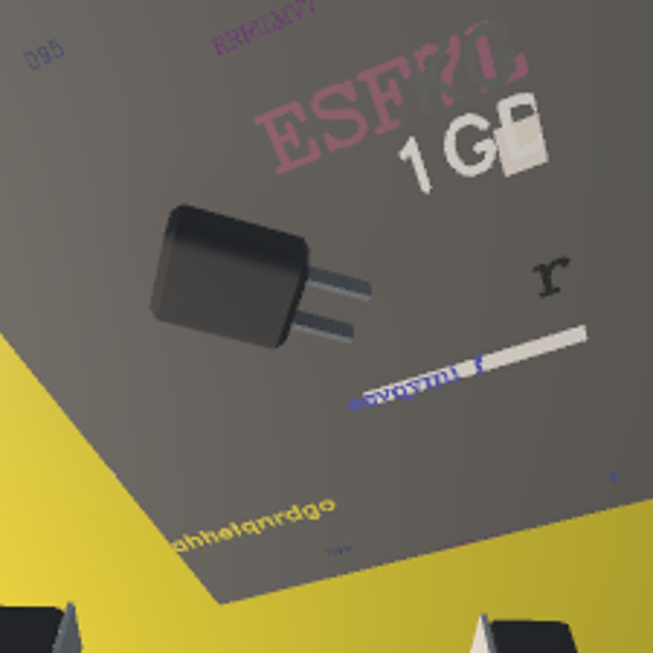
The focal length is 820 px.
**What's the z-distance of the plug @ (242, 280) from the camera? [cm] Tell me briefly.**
The distance between the lens and the plug @ (242, 280) is 18.6 centimeters.

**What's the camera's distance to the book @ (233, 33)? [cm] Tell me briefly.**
From the viewpoint of this photo, the book @ (233, 33) is 17.4 centimeters away.

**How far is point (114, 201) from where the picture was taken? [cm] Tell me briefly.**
Point (114, 201) lies at roughly 19.4 centimeters from the camera.

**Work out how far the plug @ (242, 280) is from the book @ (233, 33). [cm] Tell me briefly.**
The distance from the plug @ (242, 280) to the book @ (233, 33) is 4.9 centimeters.

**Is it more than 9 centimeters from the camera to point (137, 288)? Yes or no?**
Yes.

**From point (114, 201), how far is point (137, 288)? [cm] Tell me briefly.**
The distance of point (114, 201) from point (137, 288) is about 2.3 centimeters.

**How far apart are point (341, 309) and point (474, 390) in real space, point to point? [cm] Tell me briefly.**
The direct distance between point (341, 309) and point (474, 390) works out to 4.6 centimeters.

